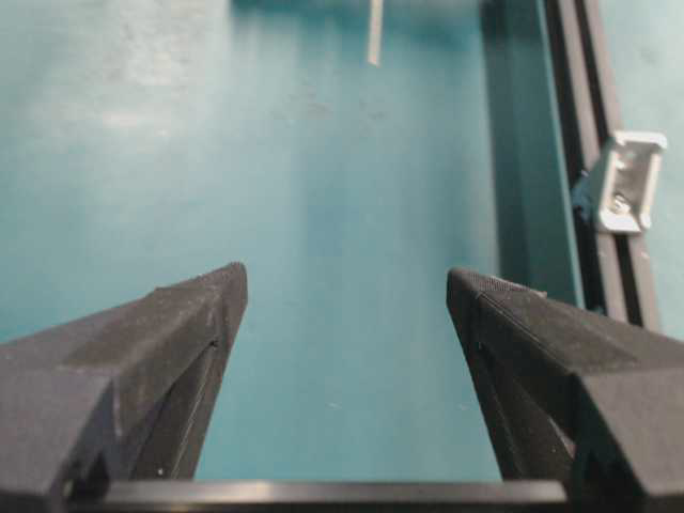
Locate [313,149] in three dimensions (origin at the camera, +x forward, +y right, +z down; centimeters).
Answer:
(31.6, -0.8, -4.8)

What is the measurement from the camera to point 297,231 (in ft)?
0.966

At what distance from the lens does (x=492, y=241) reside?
11.75 inches

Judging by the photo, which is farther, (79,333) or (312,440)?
(312,440)

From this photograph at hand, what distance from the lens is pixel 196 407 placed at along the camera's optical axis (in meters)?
0.131

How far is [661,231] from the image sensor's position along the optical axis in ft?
1.010

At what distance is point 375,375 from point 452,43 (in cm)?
18.8

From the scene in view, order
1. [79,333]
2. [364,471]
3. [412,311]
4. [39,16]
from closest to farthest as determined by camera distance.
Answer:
1. [79,333]
2. [364,471]
3. [412,311]
4. [39,16]

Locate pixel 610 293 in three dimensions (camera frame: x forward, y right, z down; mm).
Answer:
(248, 103, 15)

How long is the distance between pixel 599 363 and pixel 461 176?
0.226 metres

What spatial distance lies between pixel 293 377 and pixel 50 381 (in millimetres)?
173

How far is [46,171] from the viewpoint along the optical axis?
11.82 inches

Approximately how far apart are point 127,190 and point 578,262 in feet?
0.634

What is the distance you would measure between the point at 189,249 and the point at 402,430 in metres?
0.114

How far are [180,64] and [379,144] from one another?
0.107 metres

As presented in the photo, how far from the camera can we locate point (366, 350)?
27.0 cm

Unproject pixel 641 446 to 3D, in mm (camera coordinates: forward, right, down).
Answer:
(88, 40, 25)

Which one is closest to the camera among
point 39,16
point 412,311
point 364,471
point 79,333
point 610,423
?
point 610,423

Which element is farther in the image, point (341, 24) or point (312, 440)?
point (341, 24)

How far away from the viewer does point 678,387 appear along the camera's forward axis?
8.9cm

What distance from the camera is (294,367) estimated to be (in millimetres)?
265

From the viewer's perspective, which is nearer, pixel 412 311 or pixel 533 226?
pixel 412 311

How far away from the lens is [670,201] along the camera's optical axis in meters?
0.316
